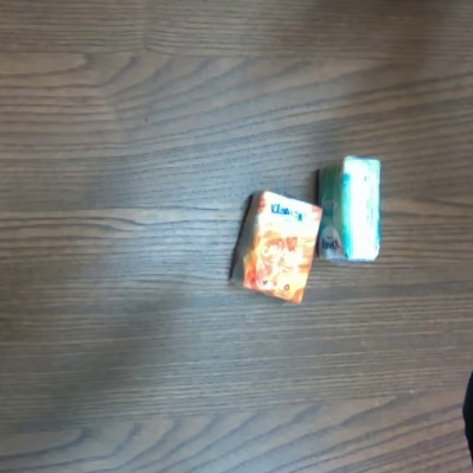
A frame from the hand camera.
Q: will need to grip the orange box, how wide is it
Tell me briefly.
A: Approximately 5.5 cm.
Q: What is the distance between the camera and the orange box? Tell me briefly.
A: 33.6 cm, roughly.
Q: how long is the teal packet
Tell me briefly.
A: About 7.4 cm.
